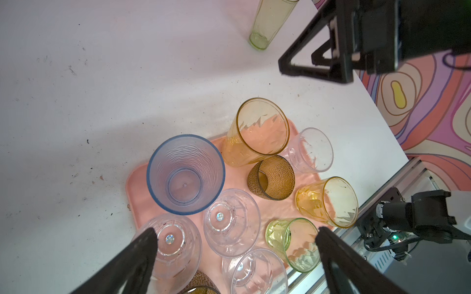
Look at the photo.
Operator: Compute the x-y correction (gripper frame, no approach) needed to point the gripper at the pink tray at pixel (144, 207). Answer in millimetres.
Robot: 152 to the left and 125 down
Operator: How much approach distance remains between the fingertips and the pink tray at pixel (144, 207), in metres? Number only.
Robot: 0.143
